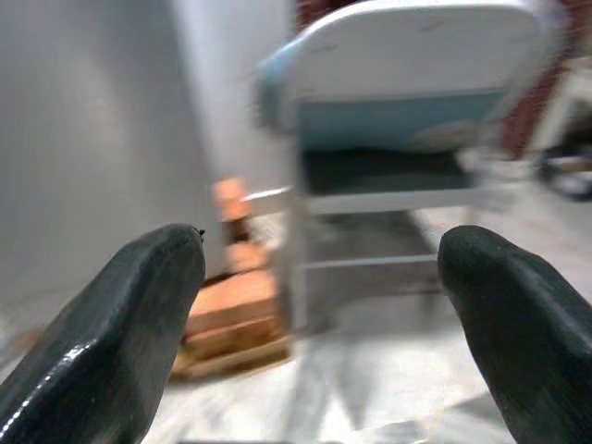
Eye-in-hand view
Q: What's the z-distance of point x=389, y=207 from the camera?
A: 80.6 cm
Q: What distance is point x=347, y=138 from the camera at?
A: 82.2 cm
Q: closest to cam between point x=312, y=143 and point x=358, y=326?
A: point x=312, y=143
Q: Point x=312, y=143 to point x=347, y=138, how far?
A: 7.8 cm
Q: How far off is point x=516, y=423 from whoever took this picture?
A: 7.2 cm
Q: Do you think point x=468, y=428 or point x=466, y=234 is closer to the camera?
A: point x=466, y=234
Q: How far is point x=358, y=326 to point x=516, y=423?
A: 94.0 cm
